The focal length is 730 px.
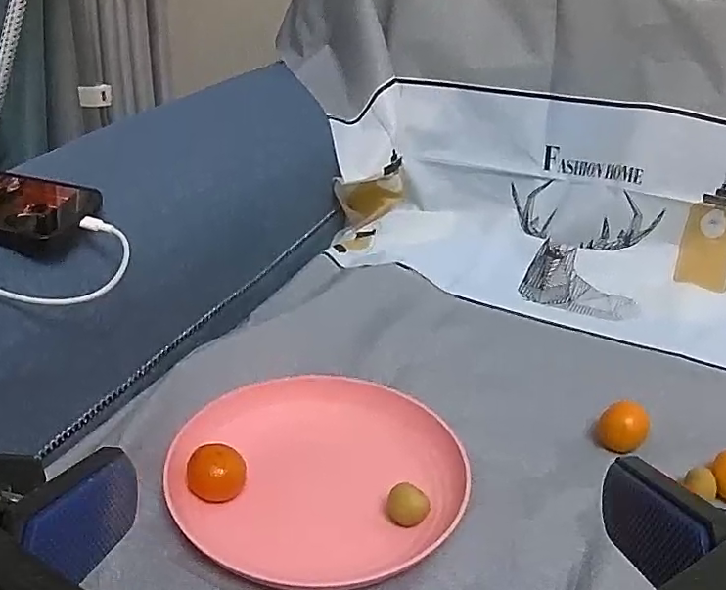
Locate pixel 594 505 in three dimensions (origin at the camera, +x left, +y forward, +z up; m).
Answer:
(-0.159, 0.475, -0.146)

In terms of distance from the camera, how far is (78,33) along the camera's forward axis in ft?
3.08

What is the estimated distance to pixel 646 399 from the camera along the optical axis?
57.9 cm

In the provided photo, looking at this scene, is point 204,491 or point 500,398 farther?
point 500,398

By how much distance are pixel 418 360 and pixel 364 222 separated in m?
0.25

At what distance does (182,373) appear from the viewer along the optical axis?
0.56 metres

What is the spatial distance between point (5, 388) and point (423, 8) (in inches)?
24.18

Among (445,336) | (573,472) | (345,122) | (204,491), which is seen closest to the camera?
(204,491)

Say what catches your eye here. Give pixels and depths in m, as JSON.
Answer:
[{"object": "pink plate", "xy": [320, 415], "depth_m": 0.544}]

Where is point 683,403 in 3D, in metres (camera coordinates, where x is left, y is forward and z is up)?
(-0.269, 0.572, -0.092)

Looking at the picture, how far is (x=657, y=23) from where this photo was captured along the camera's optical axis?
696mm

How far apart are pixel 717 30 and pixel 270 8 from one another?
698 mm

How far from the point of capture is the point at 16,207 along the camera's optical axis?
1.540ft

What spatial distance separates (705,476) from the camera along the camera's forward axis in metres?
0.47

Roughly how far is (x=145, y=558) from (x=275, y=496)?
99 millimetres

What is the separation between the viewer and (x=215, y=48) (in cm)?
118.2

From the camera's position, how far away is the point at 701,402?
57.1cm

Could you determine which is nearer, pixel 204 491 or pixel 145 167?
pixel 204 491
